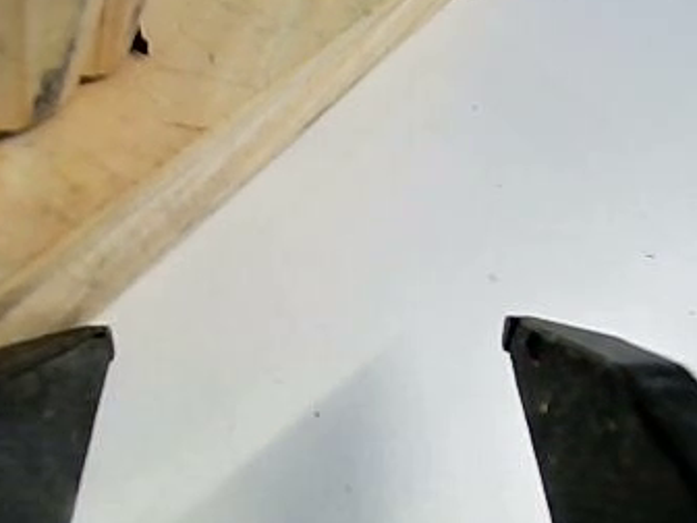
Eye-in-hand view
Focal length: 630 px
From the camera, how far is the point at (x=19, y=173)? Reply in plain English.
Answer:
The image puts the point at (x=19, y=173) at a depth of 8.6 centimetres.
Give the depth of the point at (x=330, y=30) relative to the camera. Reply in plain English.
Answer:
The camera sees the point at (x=330, y=30) at a depth of 13.4 centimetres.
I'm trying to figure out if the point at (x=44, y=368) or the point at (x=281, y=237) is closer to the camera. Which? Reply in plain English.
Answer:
Of the point at (x=44, y=368) and the point at (x=281, y=237), nearest the camera position is the point at (x=44, y=368).
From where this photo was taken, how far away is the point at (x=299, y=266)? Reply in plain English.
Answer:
The point at (x=299, y=266) lies at roughly 13.0 centimetres from the camera.
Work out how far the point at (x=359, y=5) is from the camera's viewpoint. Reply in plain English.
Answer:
The point at (x=359, y=5) appears at a camera distance of 14.4 centimetres.
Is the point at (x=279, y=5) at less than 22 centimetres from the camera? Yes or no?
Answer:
Yes.
